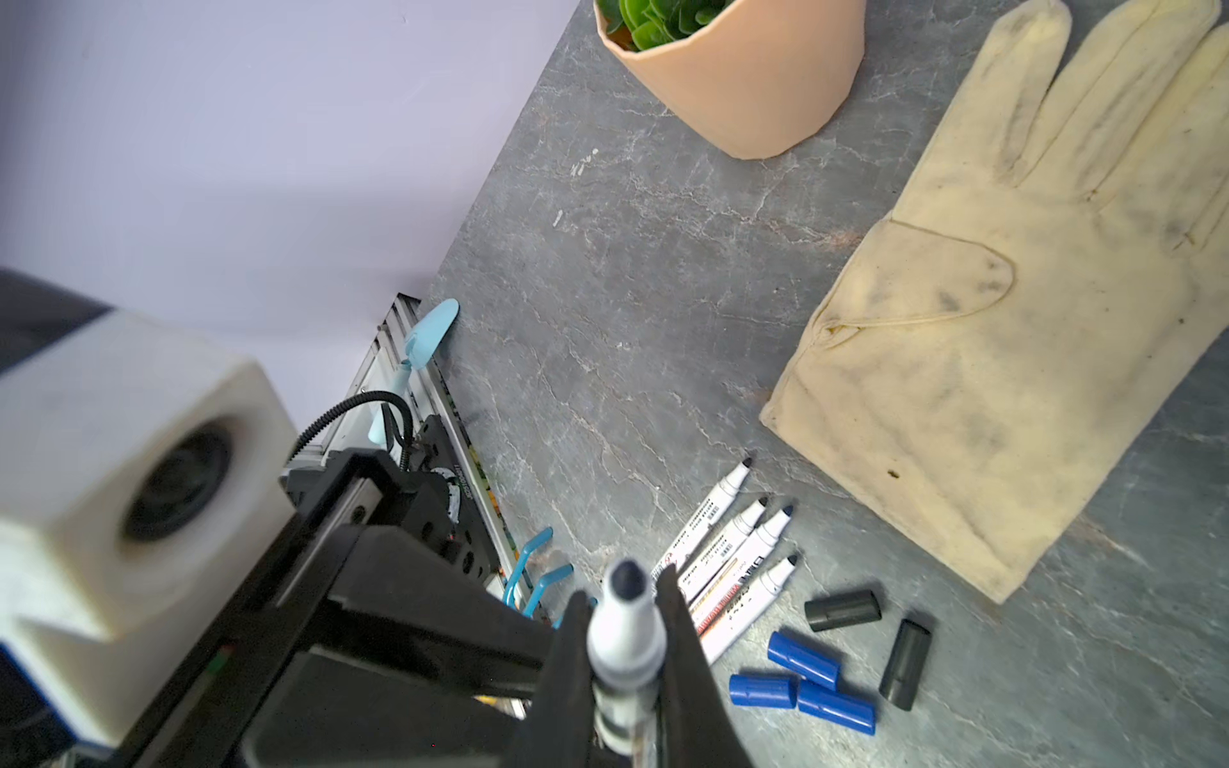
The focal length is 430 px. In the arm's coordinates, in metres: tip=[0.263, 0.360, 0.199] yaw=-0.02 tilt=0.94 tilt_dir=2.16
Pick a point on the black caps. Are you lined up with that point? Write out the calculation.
Black caps: pixel (842, 610)
Going straight down, the gripper lands at: (824, 539)
Gap right in the picture ≈ 0.008 m
Gap up in the picture ≈ -0.030 m
Picture right, in the arm's axes = (cos(yaw), sin(yaw)) = (cos(-0.02), sin(-0.02)) = (1.000, -0.020)
Picture up, in the arm's axes = (-sin(yaw), cos(yaw)) = (0.020, 1.000)
Move = gap right × picture right + gap up × picture up = 0.008 × (1.000, -0.020) + (-0.030) × (0.020, 1.000) = (0.007, -0.030) m
New position = tip + move = (0.263, 0.360) + (0.007, -0.030) = (0.270, 0.330) m
Length of the move = √(0.007² + (-0.030)²) = 0.031 m
Lined up (within 0.02 m)? 0.031 ≥ 0.02, so no
